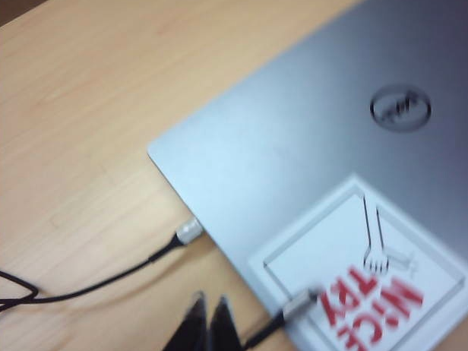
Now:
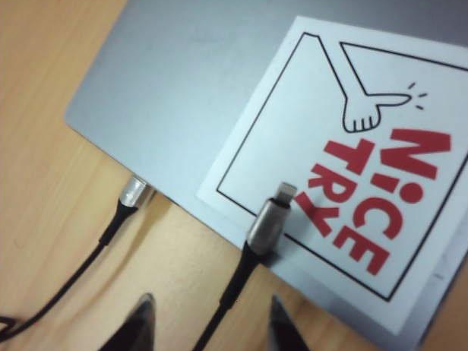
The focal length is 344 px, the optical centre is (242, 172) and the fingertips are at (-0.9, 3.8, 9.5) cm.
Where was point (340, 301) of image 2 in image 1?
out of view
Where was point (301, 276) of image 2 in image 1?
[309, 346]
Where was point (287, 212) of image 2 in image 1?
[313, 303]
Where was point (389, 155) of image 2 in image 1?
[386, 292]
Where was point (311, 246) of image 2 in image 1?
[322, 330]
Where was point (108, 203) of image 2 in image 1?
[155, 226]
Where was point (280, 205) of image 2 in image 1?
[314, 299]
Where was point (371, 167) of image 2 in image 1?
[373, 295]
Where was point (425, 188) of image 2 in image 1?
[400, 322]
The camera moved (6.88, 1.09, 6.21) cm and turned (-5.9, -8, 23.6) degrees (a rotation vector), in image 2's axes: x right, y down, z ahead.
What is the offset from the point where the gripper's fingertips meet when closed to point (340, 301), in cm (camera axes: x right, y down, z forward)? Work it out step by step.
Same point in image 1: out of view, so can't triangulate
Depth by eye ≈ 10.8 cm
Right of the camera = (x − centre x) × depth ÷ focal length = (340 − 242) × 10.8 ÷ 344 = 3.1 cm
Down from the camera = (y − centre y) × depth ÷ focal length = (301 − 172) × 10.8 ÷ 344 = 4.0 cm
Offset = (right, down, depth) − fingertips = (3.1, 4.0, 10.8) − (-0.9, 3.8, 9.5) = (4.0, 0.2, 1.3) cm
Between the fingers? maybe
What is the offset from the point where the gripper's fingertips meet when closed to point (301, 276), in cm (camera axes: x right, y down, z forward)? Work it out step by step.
Same point in image 1: (309, 346)
Lens distortion: small
Corrected for the turn = (309, 346) rotated by (5.9, 8, -23.6) degrees = (414, 261)
Disparity in x = 414 − 301 = 113 px
Pixels from centre = 414 − 242 = 172 px
Depth = (focal length × move right − pixels from centre × move ahead) ÷ disparity = (344 × 6.88 − 172 × 6.21) ÷ 113 = (2366.72 − 1068.12) ÷ 113 = 1298.6 ÷ 113 = 11.5 cm
Right of the camera = (x − centre x) × depth ÷ focal length = (301 − 242) × 11.5 ÷ 344 = 2.0 cm
Down from the camera = (y − centre y) × depth ÷ focal length = (276 − 172) × 11.5 ÷ 344 = 3.5 cm
Offset = (right, down, depth) − fingertips = (2.0, 3.5, 11.5) − (-0.9, 3.8, 9.5) = (2.9, -0.3, 2.0) cm
Between the fingers? no
